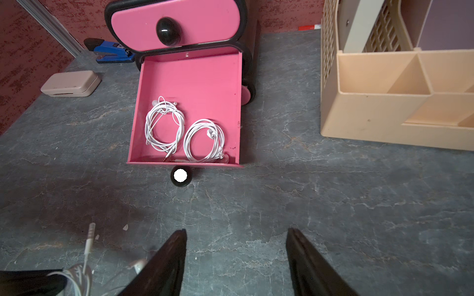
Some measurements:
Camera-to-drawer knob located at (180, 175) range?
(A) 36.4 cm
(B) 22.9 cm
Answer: B
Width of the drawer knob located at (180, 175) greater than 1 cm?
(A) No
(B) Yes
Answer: B
